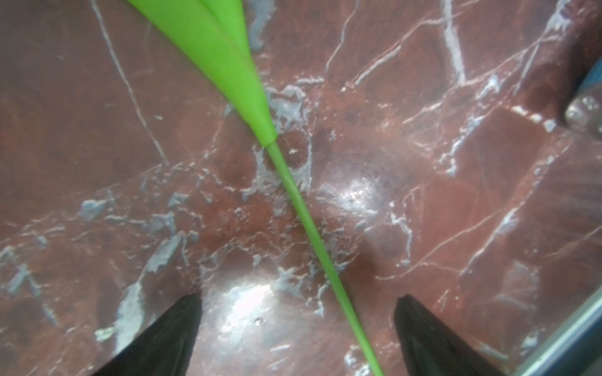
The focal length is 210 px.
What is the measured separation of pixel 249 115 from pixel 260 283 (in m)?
0.072

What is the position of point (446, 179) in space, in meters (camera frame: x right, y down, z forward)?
(0.075, -0.003, 0.106)

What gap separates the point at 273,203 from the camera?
9.6 cm

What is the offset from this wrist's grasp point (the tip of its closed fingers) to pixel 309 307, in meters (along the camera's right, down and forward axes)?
(0.007, 0.007, 0.012)

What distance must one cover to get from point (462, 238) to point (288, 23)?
0.426 ft

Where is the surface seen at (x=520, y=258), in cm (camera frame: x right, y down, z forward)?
(12.8, 3.9, 12.0)

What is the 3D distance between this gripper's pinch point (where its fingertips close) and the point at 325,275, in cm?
1.9

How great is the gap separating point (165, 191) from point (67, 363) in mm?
88

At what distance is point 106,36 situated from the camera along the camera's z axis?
3.06 inches

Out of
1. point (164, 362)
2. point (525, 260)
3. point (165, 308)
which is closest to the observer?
point (164, 362)

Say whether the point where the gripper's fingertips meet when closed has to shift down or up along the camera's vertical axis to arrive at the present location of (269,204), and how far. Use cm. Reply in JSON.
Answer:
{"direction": "up", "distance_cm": 4.3}

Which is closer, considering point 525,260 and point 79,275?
point 79,275

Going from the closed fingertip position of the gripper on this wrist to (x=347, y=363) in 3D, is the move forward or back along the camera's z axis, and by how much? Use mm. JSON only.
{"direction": "forward", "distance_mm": 21}

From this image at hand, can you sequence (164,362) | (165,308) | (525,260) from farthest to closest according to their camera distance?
(525,260)
(165,308)
(164,362)

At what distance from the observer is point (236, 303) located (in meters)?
0.102

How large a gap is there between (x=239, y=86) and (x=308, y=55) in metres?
0.032

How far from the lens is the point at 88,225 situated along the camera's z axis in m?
0.087

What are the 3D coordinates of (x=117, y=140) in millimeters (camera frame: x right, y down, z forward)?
(-71, -16, 84)

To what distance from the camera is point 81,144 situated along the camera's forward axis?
82mm

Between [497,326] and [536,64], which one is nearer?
[536,64]

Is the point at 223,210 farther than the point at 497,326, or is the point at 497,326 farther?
the point at 497,326

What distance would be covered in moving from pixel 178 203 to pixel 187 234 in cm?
1.3

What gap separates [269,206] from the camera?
9.6cm

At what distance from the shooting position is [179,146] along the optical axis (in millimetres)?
87

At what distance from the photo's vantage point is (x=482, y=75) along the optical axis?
99 millimetres

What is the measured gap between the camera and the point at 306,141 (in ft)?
0.307

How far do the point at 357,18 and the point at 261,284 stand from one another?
11.8 cm
